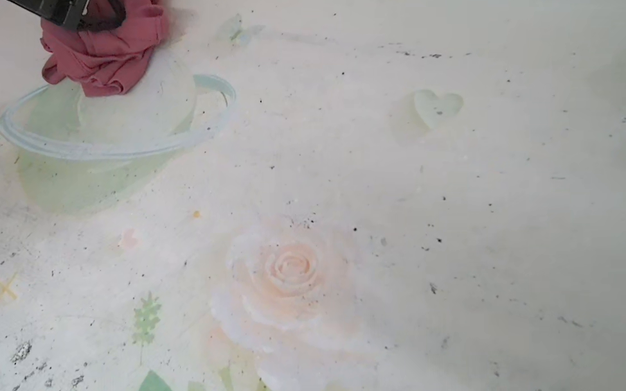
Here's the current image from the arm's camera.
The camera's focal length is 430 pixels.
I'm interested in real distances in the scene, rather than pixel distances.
distance point (397, 150) to point (114, 76): 26.7 centimetres.
3D dist point (207, 298) to point (49, 243): 15.8 centimetres.
pixel of the red cloth: (114, 52)
